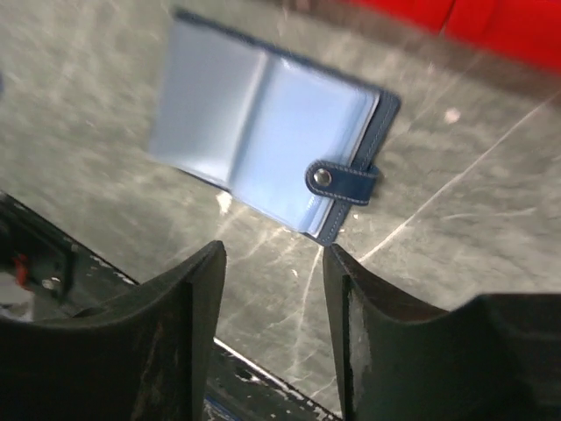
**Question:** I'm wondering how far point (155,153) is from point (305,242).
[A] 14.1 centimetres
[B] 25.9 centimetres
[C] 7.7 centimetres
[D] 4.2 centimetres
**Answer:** [A]

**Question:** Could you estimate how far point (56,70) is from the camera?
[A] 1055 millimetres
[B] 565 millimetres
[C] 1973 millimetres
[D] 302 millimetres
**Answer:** [D]

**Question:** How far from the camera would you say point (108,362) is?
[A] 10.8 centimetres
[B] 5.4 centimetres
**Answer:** [B]

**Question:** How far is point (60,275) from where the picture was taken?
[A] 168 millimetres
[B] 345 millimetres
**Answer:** [B]

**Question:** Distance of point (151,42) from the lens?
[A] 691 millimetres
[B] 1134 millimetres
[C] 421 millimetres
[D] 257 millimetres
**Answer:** [D]

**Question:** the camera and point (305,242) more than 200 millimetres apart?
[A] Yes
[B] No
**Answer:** [A]

